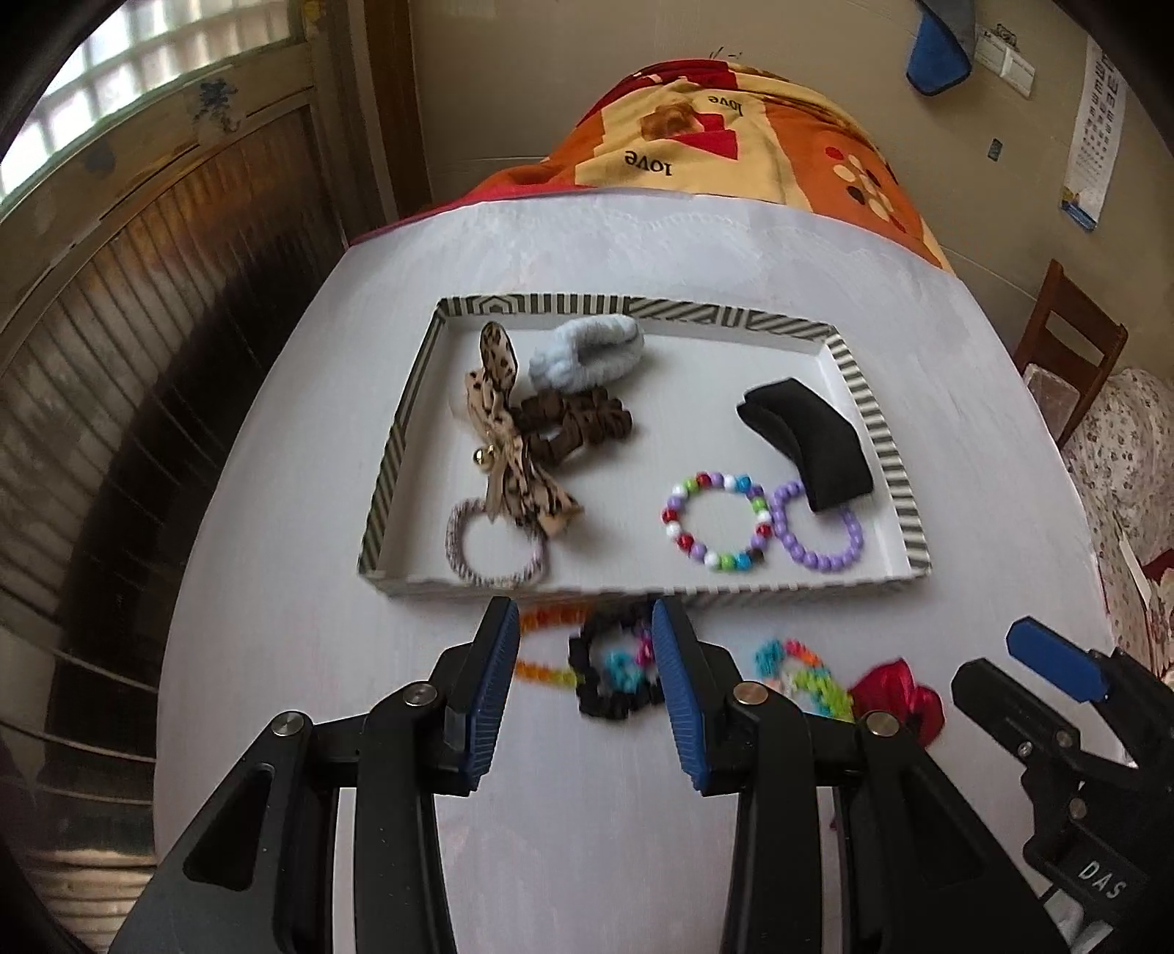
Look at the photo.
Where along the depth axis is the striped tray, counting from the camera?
The camera sees the striped tray at a depth of 27.4 cm.
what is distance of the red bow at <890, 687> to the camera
Relative to the camera, the red bow at <890, 687> sits at a depth of 19.9 cm.
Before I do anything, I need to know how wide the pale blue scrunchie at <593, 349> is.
The pale blue scrunchie at <593, 349> measures 4.6 cm across.
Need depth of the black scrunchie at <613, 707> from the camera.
Seen from the camera, the black scrunchie at <613, 707> lies at a depth of 19.6 cm.
